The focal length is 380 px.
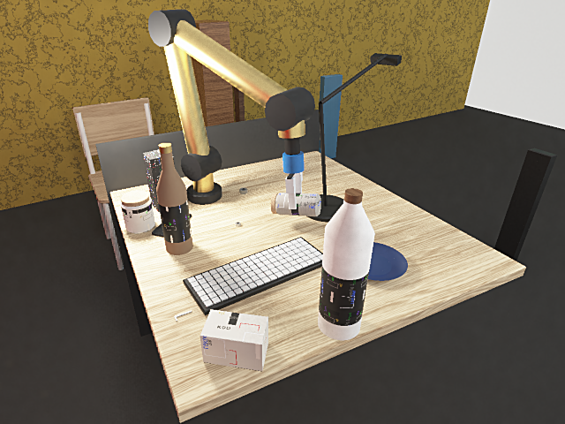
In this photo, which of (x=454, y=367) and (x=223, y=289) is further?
(x=454, y=367)

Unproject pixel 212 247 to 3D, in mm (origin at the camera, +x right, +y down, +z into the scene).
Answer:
(-198, 100, 1057)

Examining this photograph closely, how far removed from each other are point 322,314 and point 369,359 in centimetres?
101.0

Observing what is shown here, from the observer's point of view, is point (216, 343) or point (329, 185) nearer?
point (216, 343)

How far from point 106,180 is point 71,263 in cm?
112.3

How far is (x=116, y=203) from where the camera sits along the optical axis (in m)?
1.277

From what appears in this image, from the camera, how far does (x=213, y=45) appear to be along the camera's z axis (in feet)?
3.385

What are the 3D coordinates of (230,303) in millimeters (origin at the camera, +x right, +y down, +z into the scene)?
(-118, 207, 857)

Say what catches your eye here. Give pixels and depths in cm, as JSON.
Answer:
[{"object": "bottle", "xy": [345, 268], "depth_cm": 69.6}, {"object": "jar", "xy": [138, 211], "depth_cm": 107.4}]

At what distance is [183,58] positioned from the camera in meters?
1.102

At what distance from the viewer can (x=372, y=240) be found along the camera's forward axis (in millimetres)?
687

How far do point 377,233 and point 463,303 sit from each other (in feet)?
3.640

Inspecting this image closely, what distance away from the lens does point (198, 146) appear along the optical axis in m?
1.206

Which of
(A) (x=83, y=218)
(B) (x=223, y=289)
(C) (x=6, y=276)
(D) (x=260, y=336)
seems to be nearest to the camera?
(D) (x=260, y=336)

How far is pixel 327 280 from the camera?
2.393ft

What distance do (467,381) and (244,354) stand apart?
4.133 feet

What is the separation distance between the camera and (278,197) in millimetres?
1107

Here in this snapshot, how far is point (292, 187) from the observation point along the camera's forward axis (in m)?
1.042
